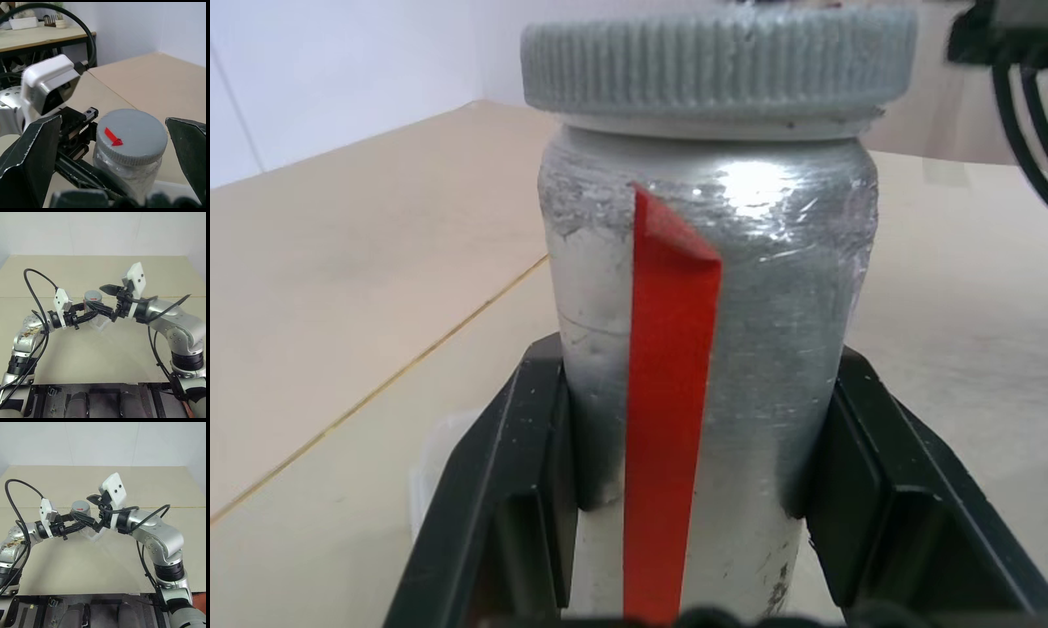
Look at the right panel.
Looking through the camera, the jar seen at 734,260 is about six centimetres away.
The distance from the camera to the surface at 713,171 is six centimetres.
The distance between the lens and the surface at 624,419 is seven centimetres.
The z-distance from the camera to the surface at 874,118 is six centimetres.
The camera depth at the surface at 614,530 is eight centimetres.
